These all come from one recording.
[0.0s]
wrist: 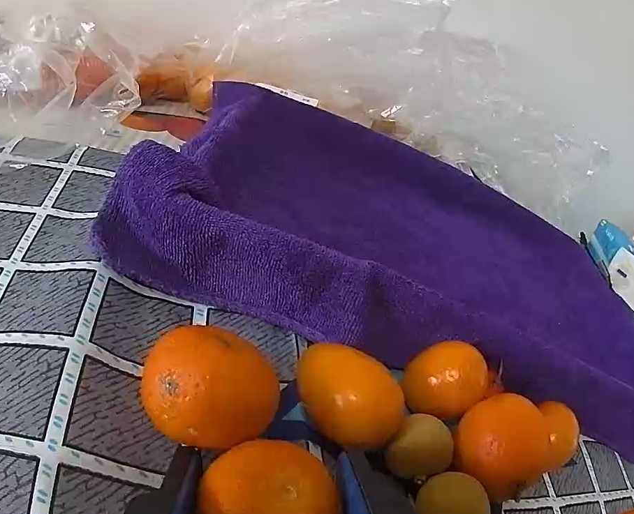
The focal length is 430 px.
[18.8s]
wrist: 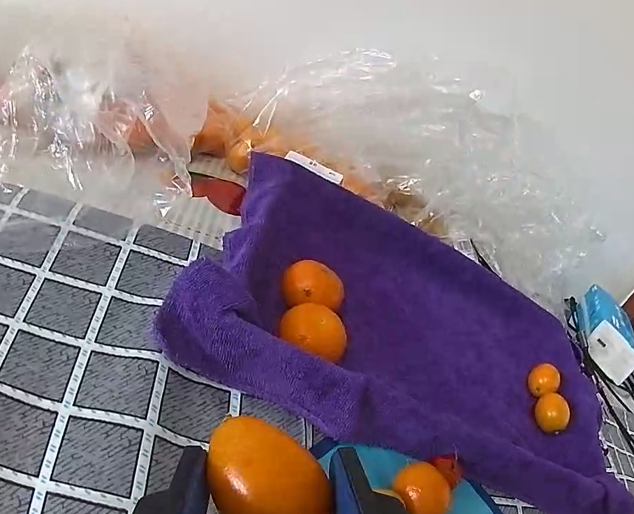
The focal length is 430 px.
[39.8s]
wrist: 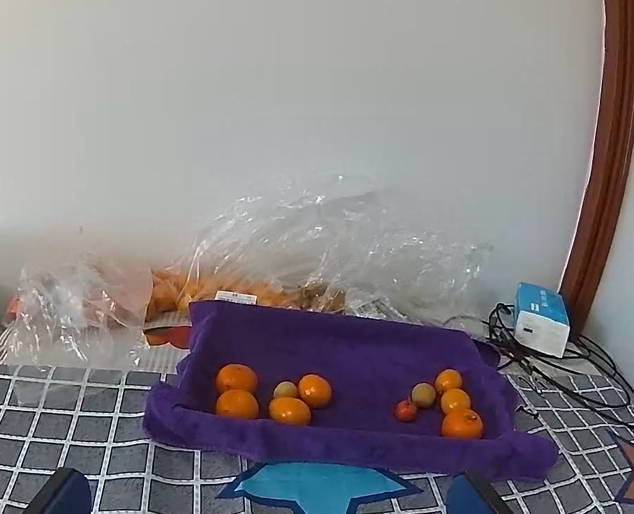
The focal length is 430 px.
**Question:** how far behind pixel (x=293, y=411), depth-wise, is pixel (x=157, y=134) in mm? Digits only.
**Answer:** 195

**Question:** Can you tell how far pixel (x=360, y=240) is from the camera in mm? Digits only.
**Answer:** 626

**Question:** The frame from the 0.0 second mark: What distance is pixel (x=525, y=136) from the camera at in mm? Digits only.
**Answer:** 415

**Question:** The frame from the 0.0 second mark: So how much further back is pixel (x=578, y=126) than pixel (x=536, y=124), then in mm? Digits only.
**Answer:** 86

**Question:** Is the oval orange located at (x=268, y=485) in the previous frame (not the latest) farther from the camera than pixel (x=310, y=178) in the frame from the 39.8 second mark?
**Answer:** No

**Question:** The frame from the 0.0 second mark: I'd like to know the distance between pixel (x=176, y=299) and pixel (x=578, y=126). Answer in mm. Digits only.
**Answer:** 563

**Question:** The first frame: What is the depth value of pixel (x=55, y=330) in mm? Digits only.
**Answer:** 125

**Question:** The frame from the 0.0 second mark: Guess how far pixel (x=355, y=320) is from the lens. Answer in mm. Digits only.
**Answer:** 162

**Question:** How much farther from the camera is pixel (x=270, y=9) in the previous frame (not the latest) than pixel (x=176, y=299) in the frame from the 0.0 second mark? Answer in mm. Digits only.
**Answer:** 235

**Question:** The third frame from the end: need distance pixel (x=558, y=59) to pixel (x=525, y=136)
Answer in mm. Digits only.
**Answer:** 147

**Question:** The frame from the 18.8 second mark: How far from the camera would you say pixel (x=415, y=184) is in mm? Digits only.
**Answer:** 451

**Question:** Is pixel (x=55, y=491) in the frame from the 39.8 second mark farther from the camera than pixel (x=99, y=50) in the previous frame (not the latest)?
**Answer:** No

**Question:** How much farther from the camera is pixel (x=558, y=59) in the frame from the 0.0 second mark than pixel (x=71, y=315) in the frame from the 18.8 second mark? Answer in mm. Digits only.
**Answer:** 235

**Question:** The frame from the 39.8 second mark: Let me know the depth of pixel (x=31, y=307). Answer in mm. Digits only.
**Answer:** 419

